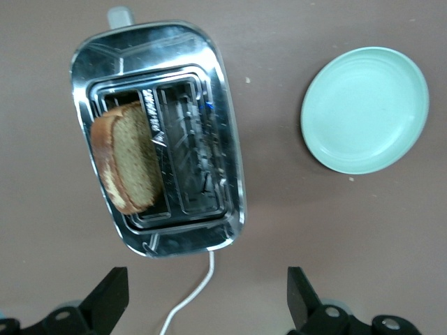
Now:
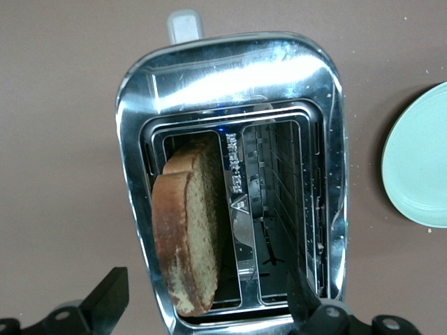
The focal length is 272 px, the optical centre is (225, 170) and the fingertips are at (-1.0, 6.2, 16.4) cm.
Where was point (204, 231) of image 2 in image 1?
[136, 159]
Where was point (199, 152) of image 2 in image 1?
[132, 106]
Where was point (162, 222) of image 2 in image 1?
[96, 143]
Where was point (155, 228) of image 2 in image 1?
[93, 147]
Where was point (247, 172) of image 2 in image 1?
[162, 117]
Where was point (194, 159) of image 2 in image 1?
[125, 109]
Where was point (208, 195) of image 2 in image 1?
[143, 139]
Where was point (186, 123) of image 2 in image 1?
[117, 85]
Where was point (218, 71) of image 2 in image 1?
[133, 48]
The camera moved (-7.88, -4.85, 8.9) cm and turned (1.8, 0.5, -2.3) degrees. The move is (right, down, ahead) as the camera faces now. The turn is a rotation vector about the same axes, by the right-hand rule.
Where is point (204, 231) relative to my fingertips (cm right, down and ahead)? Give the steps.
Match in image 1: (136, 159)
Lens distortion: small
Without the rotation = (136, 159) rotated by (-1.8, -0.5, 2.3) degrees = (134, 164)
Parallax in x = 134 − 204 = -70 px
Pixels from centre = 134 − 225 = -91 px
Depth = (focal length × move right − pixels from centre × move ahead) / parallax = (272 × (-7.88) − (-91) × 8.9) / (-70) = (-2143.36 − (-809.9)) / (-70) = -1333.46 / (-70) = 19.0 cm
Right of the camera = (x − centre x) × depth / focal length = (204 − 225) × 19.0 / 272 = -1.5 cm
Down from the camera = (y − centre y) × depth / focal length = (231 − 170) × 19.0 / 272 = 4.3 cm
From the fingertips = (right, down, depth) − fingertips = (-1.5, 4.3, 19.0) − (-1.0, 6.2, 16.4) = (-0.5, -1.9, 2.6) cm
Would the fingertips close on that exact spot? no
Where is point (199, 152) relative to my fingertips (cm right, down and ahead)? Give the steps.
Match in image 1: (132, 106)
Lens distortion: small
Without the rotation = (132, 106) rotated by (-1.8, -0.5, 2.3) degrees = (132, 111)
Parallax in x = 132 − 199 = -67 px
Pixels from centre = 132 − 225 = -93 px
Depth = (focal length × move right − pixels from centre × move ahead) / parallax = (272 × (-7.88) − (-93) × 8.9) / (-67) = (-2143.36 − (-827.7)) / (-67) = -1315.66 / (-67) = 19.6 cm
Right of the camera = (x − centre x) × depth / focal length = (199 − 225) × 19.6 / 272 = -1.9 cm
Down from the camera = (y − centre y) × depth / focal length = (152 − 170) × 19.6 / 272 = -1.3 cm
From the fingertips = (right, down, depth) − fingertips = (-1.9, -1.3, 19.6) − (-1.0, 6.2, 16.4) = (-0.9, -7.5, 3.2) cm
Would the fingertips close on that exact spot? no
